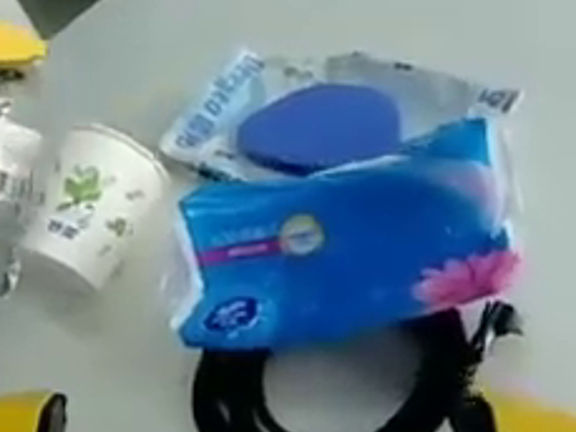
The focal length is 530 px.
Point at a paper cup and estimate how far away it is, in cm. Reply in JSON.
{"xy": [101, 187], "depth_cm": 27.7}
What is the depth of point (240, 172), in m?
0.310
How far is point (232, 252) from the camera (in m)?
0.216
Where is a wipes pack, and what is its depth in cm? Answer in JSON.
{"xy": [348, 249], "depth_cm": 19.6}
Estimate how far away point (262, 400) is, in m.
0.195
